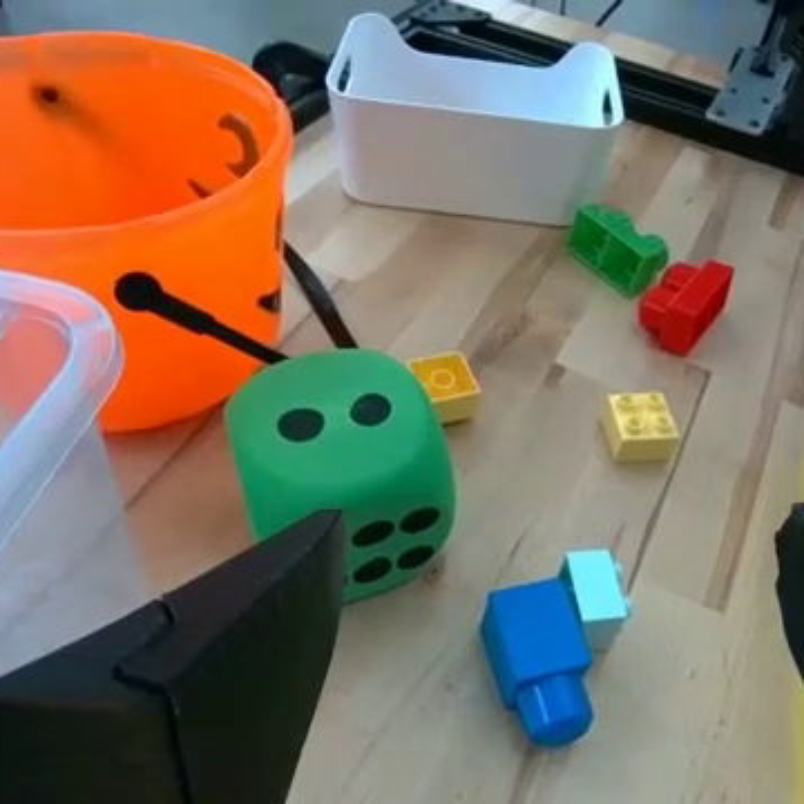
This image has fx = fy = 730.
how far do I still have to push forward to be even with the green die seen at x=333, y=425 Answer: approximately 0.162 m
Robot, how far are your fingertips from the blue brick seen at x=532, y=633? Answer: approximately 0.187 m
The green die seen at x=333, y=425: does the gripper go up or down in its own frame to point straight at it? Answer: down
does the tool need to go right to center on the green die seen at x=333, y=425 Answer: no
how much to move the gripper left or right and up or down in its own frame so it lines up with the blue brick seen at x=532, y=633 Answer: right by 0.006 m, down by 0.124 m
